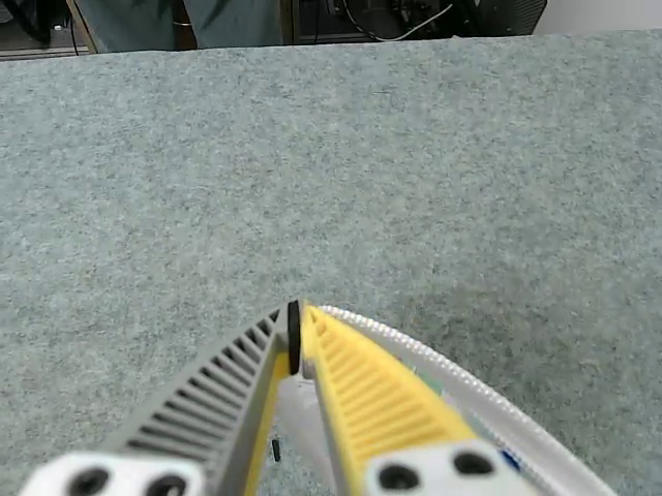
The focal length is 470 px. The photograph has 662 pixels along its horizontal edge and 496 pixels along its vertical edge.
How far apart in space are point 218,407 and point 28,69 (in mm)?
479

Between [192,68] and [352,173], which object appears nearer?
[352,173]

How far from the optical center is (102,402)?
31.1cm

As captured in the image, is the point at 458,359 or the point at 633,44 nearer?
the point at 458,359

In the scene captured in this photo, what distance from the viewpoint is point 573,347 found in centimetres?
34.4

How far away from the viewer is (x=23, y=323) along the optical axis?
0.333 meters

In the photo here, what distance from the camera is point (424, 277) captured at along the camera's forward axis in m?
0.365

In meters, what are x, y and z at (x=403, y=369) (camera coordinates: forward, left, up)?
(0.103, -0.018, -0.028)

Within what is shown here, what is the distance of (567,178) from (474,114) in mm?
102

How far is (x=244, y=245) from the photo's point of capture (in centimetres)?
37.0

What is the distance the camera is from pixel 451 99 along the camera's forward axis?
45.4 centimetres

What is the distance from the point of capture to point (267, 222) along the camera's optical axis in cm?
38.1

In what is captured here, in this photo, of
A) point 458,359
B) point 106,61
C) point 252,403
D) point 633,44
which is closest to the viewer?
point 252,403

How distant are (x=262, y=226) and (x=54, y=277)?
15.8 cm

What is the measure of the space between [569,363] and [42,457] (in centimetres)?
35.9

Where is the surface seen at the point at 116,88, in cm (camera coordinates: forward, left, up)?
(44.0, 19.0, 14.4)

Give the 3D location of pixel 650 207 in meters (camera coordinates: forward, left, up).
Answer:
(0.407, -0.285, 0.031)

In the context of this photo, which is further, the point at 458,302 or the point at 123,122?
the point at 123,122

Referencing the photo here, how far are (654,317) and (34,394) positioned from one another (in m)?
0.448

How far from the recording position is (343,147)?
1.380ft

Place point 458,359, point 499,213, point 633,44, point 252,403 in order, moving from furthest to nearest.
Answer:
point 633,44 → point 499,213 → point 458,359 → point 252,403

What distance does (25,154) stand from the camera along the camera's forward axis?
1.314ft

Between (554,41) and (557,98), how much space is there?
84 mm
